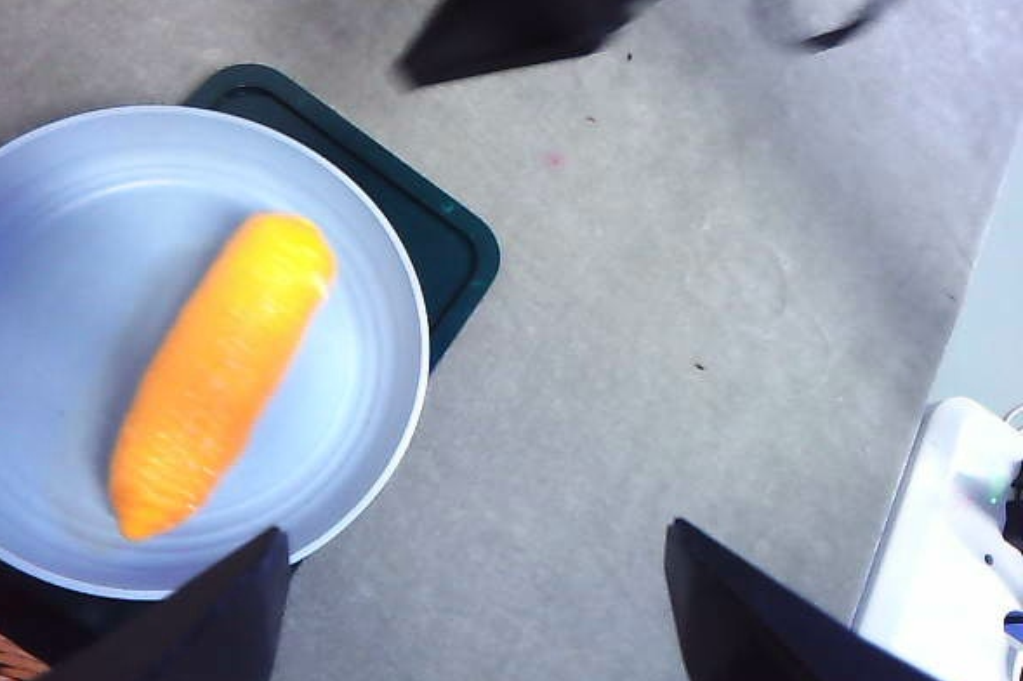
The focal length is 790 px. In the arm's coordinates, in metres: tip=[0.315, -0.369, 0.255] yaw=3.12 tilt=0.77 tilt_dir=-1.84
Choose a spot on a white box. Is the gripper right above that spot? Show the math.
White box: at (954, 530)
Spot straight below the gripper: (359, 629)
Error right in the picture ≈ 0.318 m
Error up in the picture ≈ 0.052 m
Picture right, in the arm's axes = (cos(yaw), sin(yaw)) = (cos(3.12), sin(3.12)) = (-1.000, 0.022)
Picture up, in the arm's axes = (-sin(yaw), cos(yaw)) = (-0.022, -1.000)
Move = error right · picture right + error up · picture up = 0.318 · (-1.000, 0.022) + 0.052 · (-0.022, -1.000) = (-0.319, -0.045) m
Goal = tip + move = (0.315, -0.369) + (-0.319, -0.045) = (-0.004, -0.414) m
Length of the move = √((-0.319)² + (-0.045)²) = 0.322 m
Lined up (within 0.02 m)? 0.322 ≥ 0.02, so no
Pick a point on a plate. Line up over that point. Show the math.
Plate: at (33, 251)
Spot straight below the gripper: (359, 629)
Error right in the picture ≈ -0.144 m
Error up in the picture ≈ 0.147 m
Picture right, in the arm's axes = (cos(yaw), sin(yaw)) = (cos(3.12), sin(3.12)) = (-1.000, 0.022)
Picture up, in the arm's axes = (-sin(yaw), cos(yaw)) = (-0.022, -1.000)
Move = error right · picture right + error up · picture up = -0.144 · (-1.000, 0.022) + 0.147 · (-0.022, -1.000) = (0.141, -0.150) m
Goal = tip + move = (0.315, -0.369) + (0.141, -0.150) = (0.456, -0.519) m
Length of the move = √(0.141² + (-0.150)²) = 0.206 m
Lined up before moving (within 0.02 m)? 0.206 ≥ 0.02, so no
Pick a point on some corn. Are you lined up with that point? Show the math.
Corn: at (226, 374)
Spot straight below the gripper: (359, 629)
Error right in the picture ≈ -0.060 m
Error up in the picture ≈ 0.091 m
Picture right, in the arm's axes = (cos(yaw), sin(yaw)) = (cos(3.12), sin(3.12)) = (-1.000, 0.022)
Picture up, in the arm's axes = (-sin(yaw), cos(yaw)) = (-0.022, -1.000)
Move = error right · picture right + error up · picture up = -0.060 · (-1.000, 0.022) + 0.091 · (-0.022, -1.000) = (0.058, -0.092) m
Goal = tip + move = (0.315, -0.369) + (0.058, -0.092) = (0.373, -0.461) m
Length of the move = √(0.058² + (-0.092)²) = 0.109 m
Lined up (within 0.02 m)? 0.109 ≥ 0.02, so no
